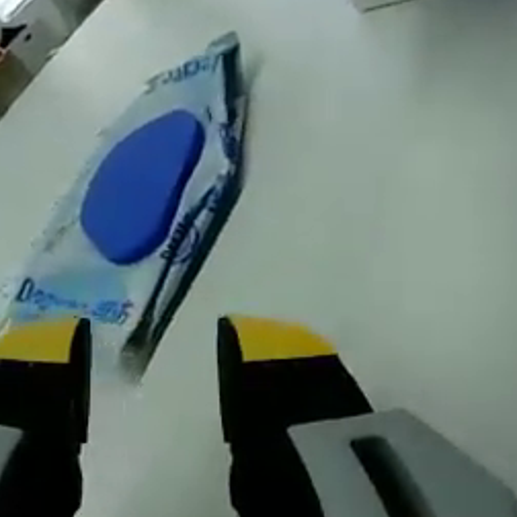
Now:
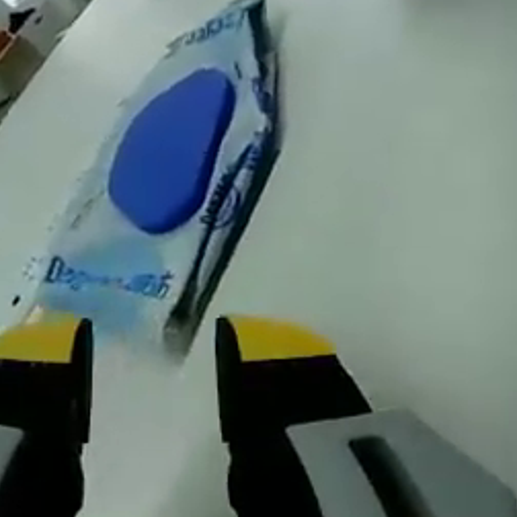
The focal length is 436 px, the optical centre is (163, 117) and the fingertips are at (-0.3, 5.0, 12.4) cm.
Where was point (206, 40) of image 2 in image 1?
[182, 80]
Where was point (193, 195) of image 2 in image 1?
[158, 230]
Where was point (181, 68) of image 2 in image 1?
[156, 107]
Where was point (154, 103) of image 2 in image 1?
[128, 139]
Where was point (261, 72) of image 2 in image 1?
[230, 117]
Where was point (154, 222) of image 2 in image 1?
[121, 253]
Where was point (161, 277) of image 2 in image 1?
[122, 305]
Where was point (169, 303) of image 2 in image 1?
[127, 330]
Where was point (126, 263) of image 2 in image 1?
[93, 289]
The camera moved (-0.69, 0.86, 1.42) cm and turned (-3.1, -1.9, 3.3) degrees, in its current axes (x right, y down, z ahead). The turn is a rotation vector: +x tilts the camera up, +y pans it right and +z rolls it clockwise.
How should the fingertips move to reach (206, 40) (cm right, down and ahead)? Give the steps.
In image 1: (182, 80)
Lens distortion: too large to triangulate
Estimated depth: about 30.1 cm
Right of the camera: about 3.0 cm
Down from the camera: about -5.5 cm
From the fingertips = (right, down, depth) - fingertips = (3.0, -5.5, 30.1) - (-0.3, 5.0, 12.4) = (3.3, -10.5, 17.7) cm
Between the fingers? no
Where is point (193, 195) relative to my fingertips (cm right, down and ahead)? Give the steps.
In image 1: (158, 230)
Lens distortion: small
Without the rotation = (158, 230) rotated by (3.1, 1.9, -3.3) degrees = (178, 205)
Shift in x = 178 - 193 = -15 px
Pixels from centre = 178 - 163 = 15 px
Depth = (focal length * move right - pixels from centre * move ahead) / shift = (436 * (-0.69) - 15 * 1.42) / (-15) = (-300.84 - 21.3) / (-15) = -322.14 / (-15) = 21.5 cm
Right of the camera = (x - centre x) * depth / focal length = (193 - 163) * 21.5 / 436 = 1.5 cm
Down from the camera = (y - centre y) * depth / focal length = (195 - 117) * 21.5 / 436 = 3.8 cm
From the fingertips = (right, down, depth) - fingertips = (1.5, 3.8, 21.5) - (-0.3, 5.0, 12.4) = (1.8, -1.2, 9.1) cm
Between the fingers? no
